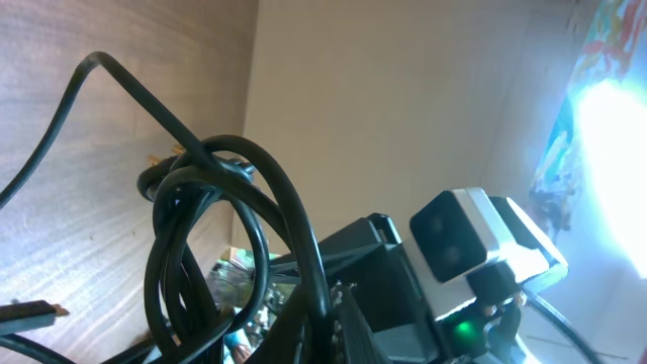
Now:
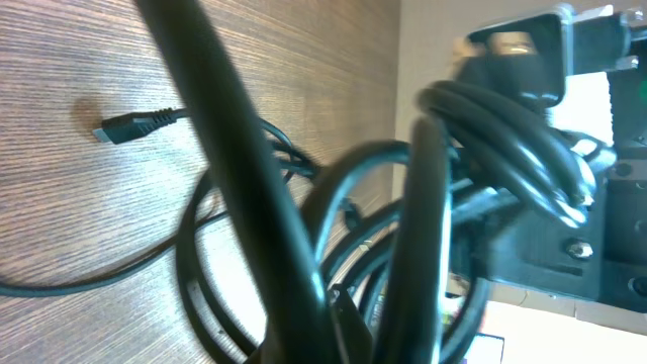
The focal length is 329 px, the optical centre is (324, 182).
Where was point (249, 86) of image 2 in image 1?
[60, 38]
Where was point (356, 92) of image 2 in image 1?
[203, 61]
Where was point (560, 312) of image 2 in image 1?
hidden
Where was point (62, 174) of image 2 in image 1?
out of view
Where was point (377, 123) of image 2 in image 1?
[227, 95]
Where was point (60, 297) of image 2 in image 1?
out of view
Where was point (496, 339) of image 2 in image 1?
hidden
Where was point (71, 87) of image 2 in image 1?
out of view
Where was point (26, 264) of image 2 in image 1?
out of view
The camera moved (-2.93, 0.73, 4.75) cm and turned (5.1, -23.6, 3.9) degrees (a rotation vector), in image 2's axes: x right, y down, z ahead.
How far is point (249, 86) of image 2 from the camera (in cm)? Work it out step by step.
Same point in image 1: (60, 38)
Lens distortion: small
Without the rotation = (60, 38) rotated by (-5.1, 23.6, -3.9) degrees = (233, 106)
Shift in y = 106 - 86 = 20 px
Pixels from centre = 106 - 182 = -76 px
Depth = (focal length * move down - pixels from centre * move ahead) / shift = (329 * 0.73 - (-76) * 4.75) / 20 = (240.17 - (-361)) / 20 = 601.17 / 20 = 30.1 cm
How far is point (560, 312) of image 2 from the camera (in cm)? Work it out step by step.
Same point in image 1: hidden, so can't triangulate
Depth ≈ 76.5 cm
